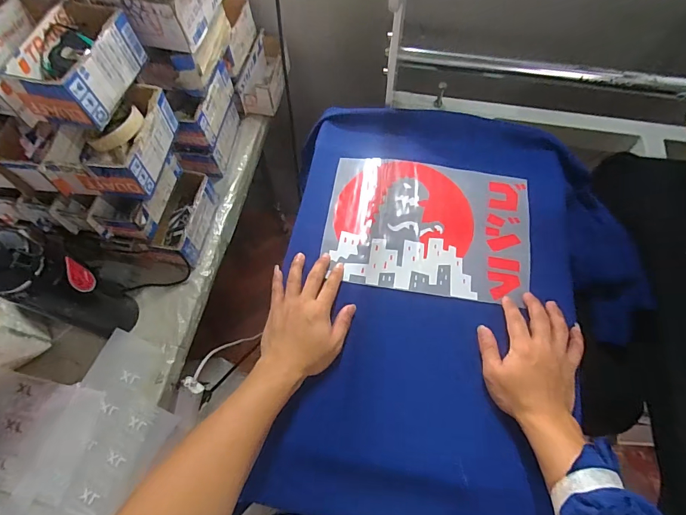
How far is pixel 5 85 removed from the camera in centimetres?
46.2

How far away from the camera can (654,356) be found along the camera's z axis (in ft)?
1.68

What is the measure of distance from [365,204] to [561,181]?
0.32 metres

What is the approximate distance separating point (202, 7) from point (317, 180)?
12.42 inches

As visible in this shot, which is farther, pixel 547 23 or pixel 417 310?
pixel 547 23

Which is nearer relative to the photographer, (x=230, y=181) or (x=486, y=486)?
(x=486, y=486)

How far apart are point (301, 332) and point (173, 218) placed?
1.347ft

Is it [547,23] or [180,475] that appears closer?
[180,475]

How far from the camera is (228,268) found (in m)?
1.36

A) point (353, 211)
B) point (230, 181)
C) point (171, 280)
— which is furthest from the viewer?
point (230, 181)

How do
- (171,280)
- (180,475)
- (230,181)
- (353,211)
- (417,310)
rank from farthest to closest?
(230,181) → (171,280) → (353,211) → (417,310) → (180,475)

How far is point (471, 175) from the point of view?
0.60 m

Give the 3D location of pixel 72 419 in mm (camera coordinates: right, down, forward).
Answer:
(-423, 253, 591)

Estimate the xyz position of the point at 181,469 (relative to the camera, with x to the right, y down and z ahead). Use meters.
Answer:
(-0.144, 0.189, 0.336)

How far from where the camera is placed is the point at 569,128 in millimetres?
836

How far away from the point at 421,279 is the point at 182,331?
1.379 feet

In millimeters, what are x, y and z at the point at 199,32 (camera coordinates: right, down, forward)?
(-224, -351, 589)

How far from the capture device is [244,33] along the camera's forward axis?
77.3 cm

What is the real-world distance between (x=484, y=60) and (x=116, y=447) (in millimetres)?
882

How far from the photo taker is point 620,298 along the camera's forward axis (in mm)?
544

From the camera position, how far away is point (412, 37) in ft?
2.64

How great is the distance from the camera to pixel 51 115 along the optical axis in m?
0.50

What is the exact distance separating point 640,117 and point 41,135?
1.13m
